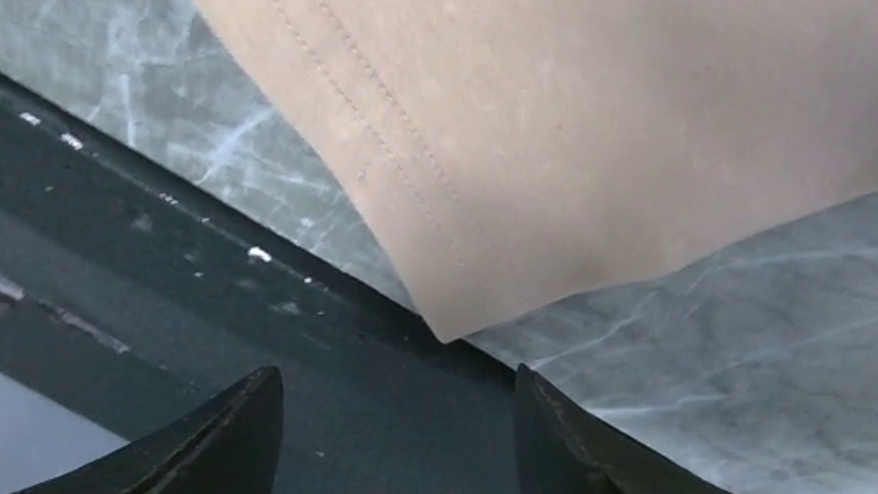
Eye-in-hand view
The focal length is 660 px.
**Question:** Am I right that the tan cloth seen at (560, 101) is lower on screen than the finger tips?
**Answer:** no

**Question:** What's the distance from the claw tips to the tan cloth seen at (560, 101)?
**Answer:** ~70 millimeters

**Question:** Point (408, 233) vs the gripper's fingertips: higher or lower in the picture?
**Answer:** higher

